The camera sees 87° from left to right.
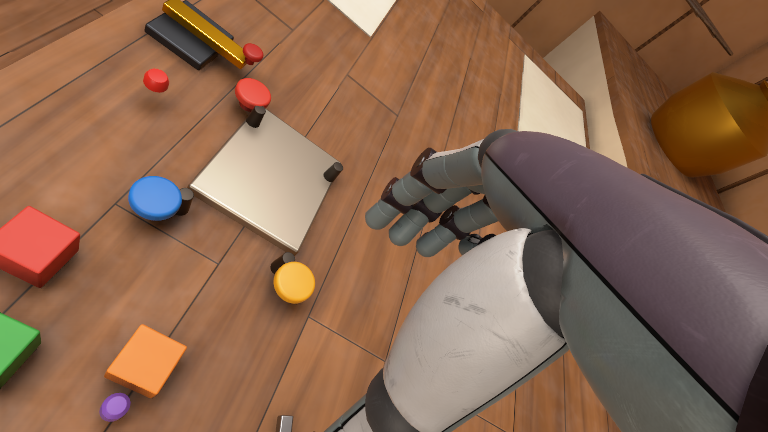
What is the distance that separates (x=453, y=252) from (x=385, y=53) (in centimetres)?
45.1

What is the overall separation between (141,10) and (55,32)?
3.799 ft

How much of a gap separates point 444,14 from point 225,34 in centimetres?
72.5

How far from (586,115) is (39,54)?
1508mm

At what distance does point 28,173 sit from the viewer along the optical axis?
1.264ft

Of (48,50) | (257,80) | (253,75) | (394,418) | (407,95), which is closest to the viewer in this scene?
(394,418)

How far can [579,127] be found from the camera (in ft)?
4.387

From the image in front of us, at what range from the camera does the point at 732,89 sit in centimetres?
123.1

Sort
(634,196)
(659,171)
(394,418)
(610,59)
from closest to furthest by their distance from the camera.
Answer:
(634,196), (394,418), (659,171), (610,59)

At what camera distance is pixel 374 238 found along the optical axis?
0.603m

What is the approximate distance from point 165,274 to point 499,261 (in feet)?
1.373

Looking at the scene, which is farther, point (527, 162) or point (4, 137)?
point (4, 137)

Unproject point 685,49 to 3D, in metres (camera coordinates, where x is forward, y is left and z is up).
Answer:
(1.927, -1.440, 0.795)

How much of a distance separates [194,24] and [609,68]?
1.492 meters

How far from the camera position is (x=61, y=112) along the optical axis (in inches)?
16.79

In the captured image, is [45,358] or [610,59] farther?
[610,59]

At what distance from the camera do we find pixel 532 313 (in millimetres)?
78

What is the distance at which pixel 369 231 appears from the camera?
23.76 inches

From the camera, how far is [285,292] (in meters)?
0.445

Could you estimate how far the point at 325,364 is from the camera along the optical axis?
1.549 ft

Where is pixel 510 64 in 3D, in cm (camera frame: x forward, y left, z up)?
(124.2, -38.9, 46.6)

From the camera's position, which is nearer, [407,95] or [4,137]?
[4,137]

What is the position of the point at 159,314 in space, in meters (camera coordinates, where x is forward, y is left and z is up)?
(0.396, 0.221, -0.097)
